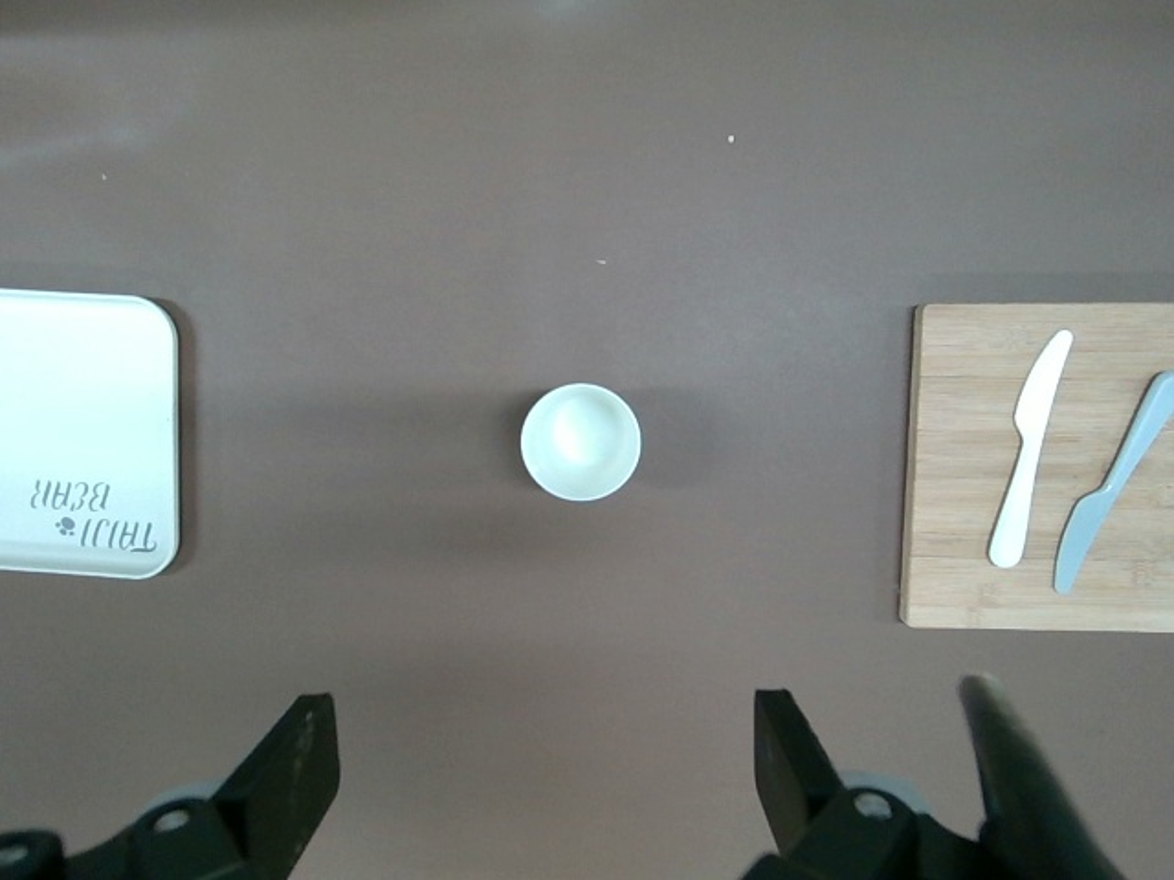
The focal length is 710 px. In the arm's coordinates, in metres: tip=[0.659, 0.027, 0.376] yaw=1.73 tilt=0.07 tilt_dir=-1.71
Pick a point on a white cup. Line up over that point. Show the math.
White cup: at (580, 431)
Where the gripper would land: (602, 491)
Error right in the picture ≈ -0.016 m
Error up in the picture ≈ 0.036 m
Picture right, in the arm's axes = (cos(yaw), sin(yaw)) = (cos(1.73), sin(1.73)) = (-0.159, 0.987)
Picture up, in the arm's axes = (-sin(yaw), cos(yaw)) = (-0.987, -0.159)
Move = error right * picture right + error up * picture up = -0.016 * (-0.159, 0.987) + 0.036 * (-0.987, -0.159) = (-0.033, -0.022) m
Goal = tip + move = (0.659, 0.027) + (-0.033, -0.022) = (0.626, 0.005) m
Distance to move = sqrt((-0.033)^2 + (-0.022)^2) = 0.040 m
Lined up to begin with (within 0.02 m)? 0.040 >= 0.02, so no
